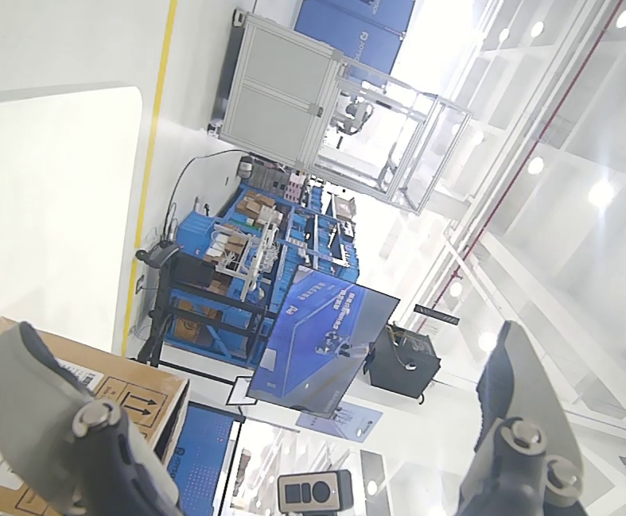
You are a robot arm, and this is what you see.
The depth at the spot at pixel (576, 129) is 25.6 ft.
As the crow flies, the spot at pixel (145, 297) to the spot at pixel (128, 9) is 6.6 ft.
The range from the camera to the spot at pixel (141, 67) is 5.9 ft.
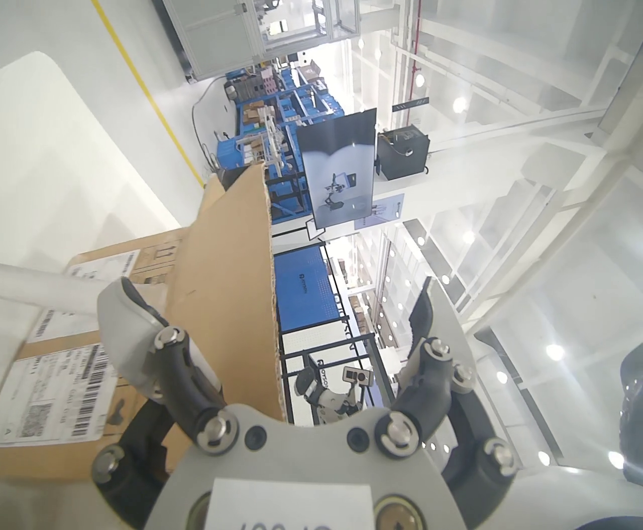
The depth at the spot at pixel (393, 266) is 22.9 ft.
As the crow flies, the spot at pixel (62, 364) to the spot at pixel (393, 266) is 24.0 ft.
The range from the camera to the spot at pixel (93, 49) is 3.8 ft.
